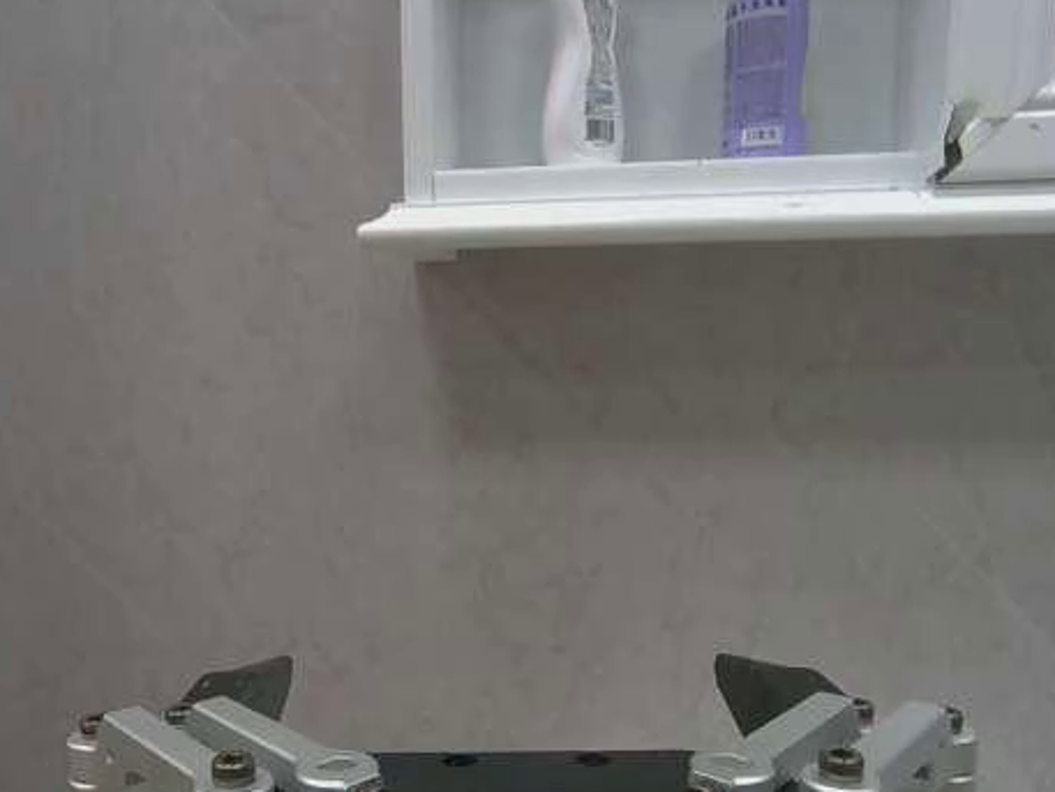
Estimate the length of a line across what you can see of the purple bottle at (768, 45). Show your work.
True size ≈ 4.0 cm
Edges: (728, 45), (806, 45)
Apparent size = 806 − 728 = 78 px
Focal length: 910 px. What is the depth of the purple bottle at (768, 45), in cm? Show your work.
Distance from the camera = focal length × true size ÷ apparent size = 910 × 4.0 ÷ 78 = 46.7 cm
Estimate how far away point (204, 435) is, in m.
0.643
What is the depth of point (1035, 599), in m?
0.555
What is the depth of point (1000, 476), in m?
0.548
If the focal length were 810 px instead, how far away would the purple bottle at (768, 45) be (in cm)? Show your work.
Distance from the camera = focal length × true size ÷ apparent size = 810 × 4.0 ÷ 78 = 41.5 cm
